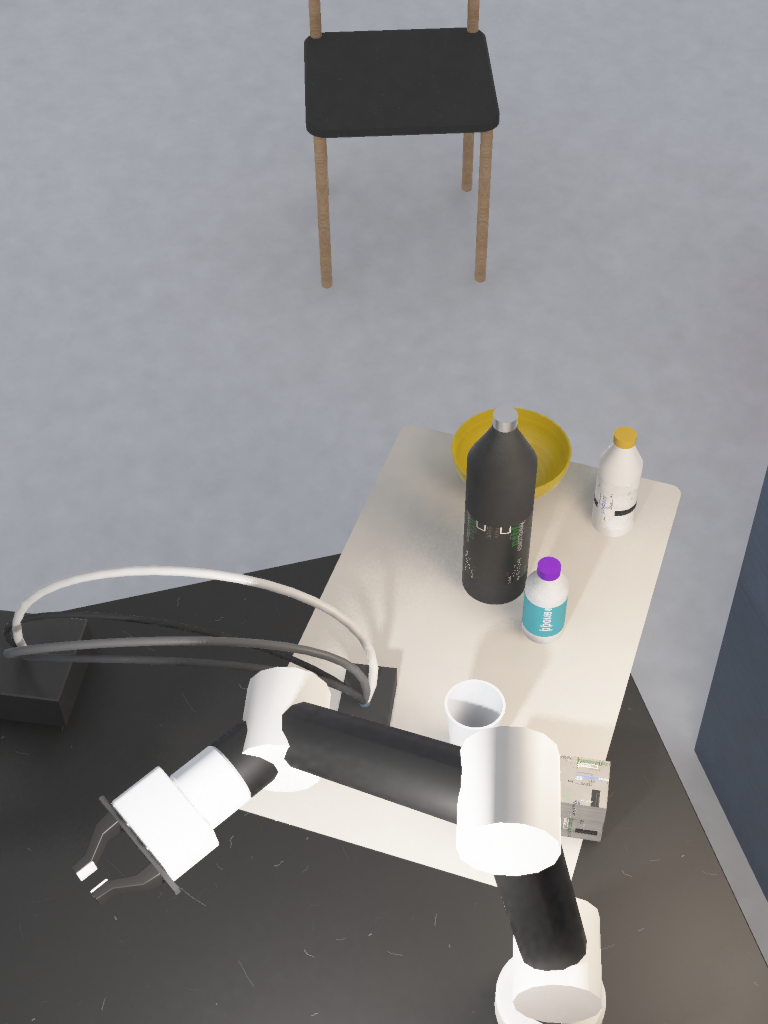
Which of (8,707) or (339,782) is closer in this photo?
(339,782)

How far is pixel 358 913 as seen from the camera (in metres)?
1.69

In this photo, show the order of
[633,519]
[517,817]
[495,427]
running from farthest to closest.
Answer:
1. [633,519]
2. [495,427]
3. [517,817]

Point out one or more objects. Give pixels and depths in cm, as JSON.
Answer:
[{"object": "bottle", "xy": [498, 511], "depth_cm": 185.1}]

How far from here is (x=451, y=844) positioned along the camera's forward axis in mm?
1743

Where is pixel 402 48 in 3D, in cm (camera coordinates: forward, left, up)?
(353.6, -4.4, 110.7)

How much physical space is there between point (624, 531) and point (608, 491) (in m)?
0.09

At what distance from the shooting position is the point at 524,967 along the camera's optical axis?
1.49m

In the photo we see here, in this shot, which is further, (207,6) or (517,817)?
(207,6)

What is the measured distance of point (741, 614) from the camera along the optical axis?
7.833ft

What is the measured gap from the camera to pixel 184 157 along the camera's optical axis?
4040mm

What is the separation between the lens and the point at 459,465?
2.12 m

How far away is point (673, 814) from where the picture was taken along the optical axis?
176.8 centimetres

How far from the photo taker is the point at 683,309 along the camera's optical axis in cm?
358.5

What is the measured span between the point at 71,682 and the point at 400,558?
478 millimetres

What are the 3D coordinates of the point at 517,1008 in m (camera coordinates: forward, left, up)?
(1.501, -0.135, -0.504)

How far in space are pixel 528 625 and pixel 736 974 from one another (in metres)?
0.51

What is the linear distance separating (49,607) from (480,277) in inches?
53.93
